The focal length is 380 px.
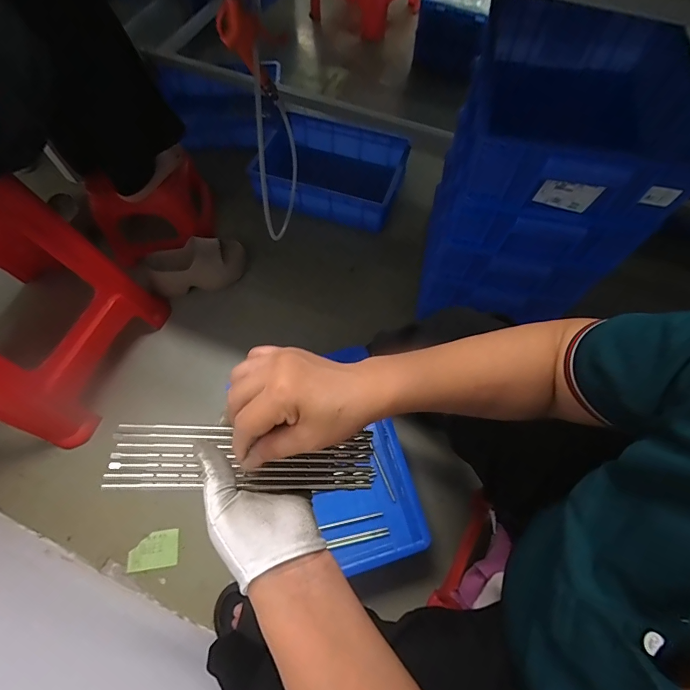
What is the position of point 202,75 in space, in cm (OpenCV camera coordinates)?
(-47.1, -89.2, 125.8)

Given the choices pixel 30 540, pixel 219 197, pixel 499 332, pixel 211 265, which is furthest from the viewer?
pixel 219 197

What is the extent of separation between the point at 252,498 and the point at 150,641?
1.521 feet

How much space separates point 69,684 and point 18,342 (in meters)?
0.860

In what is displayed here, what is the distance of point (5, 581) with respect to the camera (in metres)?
0.538

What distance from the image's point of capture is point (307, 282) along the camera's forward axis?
39.92 inches

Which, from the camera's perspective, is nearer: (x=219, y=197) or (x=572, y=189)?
(x=572, y=189)

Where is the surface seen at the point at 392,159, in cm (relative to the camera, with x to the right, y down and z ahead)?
(14.9, -58.4, 119.3)

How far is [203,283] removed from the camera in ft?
3.124

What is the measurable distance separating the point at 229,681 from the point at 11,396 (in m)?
0.605

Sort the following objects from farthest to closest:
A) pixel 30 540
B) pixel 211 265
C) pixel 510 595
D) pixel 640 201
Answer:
pixel 211 265 → pixel 30 540 → pixel 640 201 → pixel 510 595

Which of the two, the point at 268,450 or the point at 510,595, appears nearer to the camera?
the point at 268,450

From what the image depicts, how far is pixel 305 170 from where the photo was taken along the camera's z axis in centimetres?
125.3

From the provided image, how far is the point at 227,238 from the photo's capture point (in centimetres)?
101.4

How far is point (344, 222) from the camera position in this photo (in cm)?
110.3

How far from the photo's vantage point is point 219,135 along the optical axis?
1.245 meters

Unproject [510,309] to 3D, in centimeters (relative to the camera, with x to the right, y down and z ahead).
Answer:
(33.9, -7.3, 77.9)

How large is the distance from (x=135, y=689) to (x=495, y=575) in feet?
1.519

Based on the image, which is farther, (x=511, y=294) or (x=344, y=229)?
(x=344, y=229)

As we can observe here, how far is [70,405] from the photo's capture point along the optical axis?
773 mm

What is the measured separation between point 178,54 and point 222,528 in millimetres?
1545

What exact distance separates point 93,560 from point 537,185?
99.9 centimetres

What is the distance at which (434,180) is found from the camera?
139.1cm
